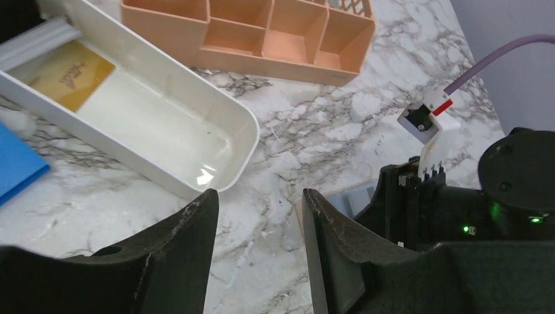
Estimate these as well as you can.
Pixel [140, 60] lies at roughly 31.1 cm from the camera.
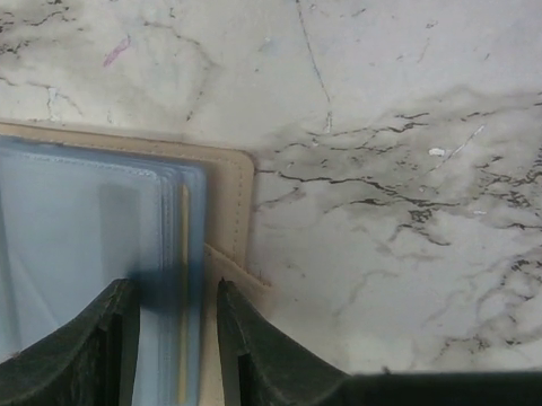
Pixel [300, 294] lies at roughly 15.6 cm from the camera.
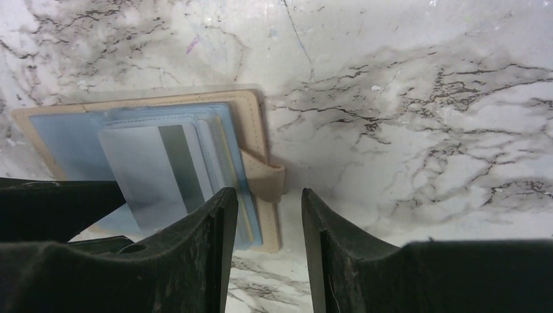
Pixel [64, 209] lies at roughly 15.2 cm from the camera.
